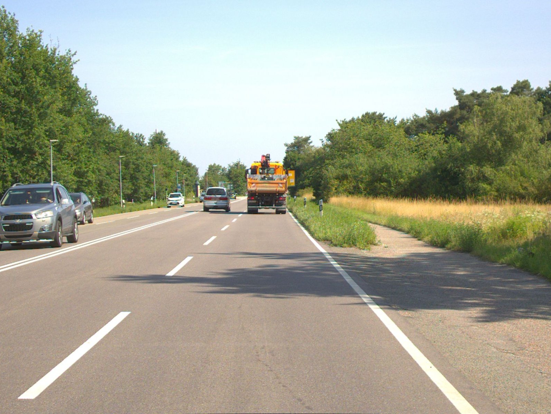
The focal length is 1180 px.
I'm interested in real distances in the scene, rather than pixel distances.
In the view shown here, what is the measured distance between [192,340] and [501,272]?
11756 millimetres

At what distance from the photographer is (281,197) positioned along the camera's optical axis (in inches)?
2920

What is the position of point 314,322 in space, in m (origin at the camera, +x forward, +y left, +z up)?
(13.64, -0.46, -1.32)

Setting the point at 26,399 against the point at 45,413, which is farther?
the point at 26,399

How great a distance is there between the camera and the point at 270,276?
2069 cm

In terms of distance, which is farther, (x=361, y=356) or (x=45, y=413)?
(x=361, y=356)

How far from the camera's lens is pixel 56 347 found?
1123cm

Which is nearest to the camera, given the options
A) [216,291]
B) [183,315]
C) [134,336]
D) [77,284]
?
[134,336]

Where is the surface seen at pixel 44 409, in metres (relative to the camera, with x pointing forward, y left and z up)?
(8.16, 1.60, -1.39)

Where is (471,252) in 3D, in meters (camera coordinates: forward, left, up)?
(29.26, -4.86, -1.12)

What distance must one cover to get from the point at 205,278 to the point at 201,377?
34.4 feet

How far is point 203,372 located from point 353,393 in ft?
4.97

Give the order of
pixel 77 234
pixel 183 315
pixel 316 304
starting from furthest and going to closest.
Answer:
pixel 77 234 → pixel 316 304 → pixel 183 315

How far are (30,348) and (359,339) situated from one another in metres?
3.30

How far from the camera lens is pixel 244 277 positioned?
66.0 ft

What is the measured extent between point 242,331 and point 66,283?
6.84 meters

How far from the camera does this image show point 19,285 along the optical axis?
724 inches

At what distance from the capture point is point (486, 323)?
14.0 meters

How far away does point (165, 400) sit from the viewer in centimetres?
863

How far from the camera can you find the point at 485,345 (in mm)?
12059

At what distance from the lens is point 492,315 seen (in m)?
15.0

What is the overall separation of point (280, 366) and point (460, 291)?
8612mm
